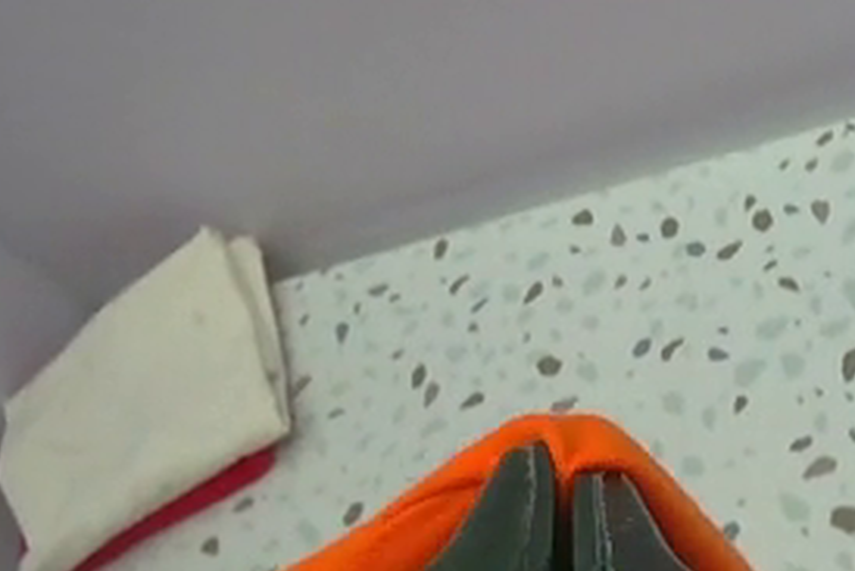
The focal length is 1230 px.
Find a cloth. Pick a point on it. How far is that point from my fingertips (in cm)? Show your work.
Where the fingertips would meet: pixel (562, 470), depth ~ 14.9 cm
Cloth: pixel (129, 429), depth ~ 95.9 cm
Forward = object depth - fingertip depth = 95.9 - 14.9 = 81.0 cm
Right of the fingertips ~ -34.7 cm
Down from the fingertips ~ 6.6 cm
Straight-line distance = sqrt(forward**2 + right**2 + down**2) = sqrt(81.0**2 + (-34.7)**2 + 6.6**2) = 88.4 cm
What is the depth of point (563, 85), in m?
0.879
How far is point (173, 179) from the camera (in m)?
1.004
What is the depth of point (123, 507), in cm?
91.7
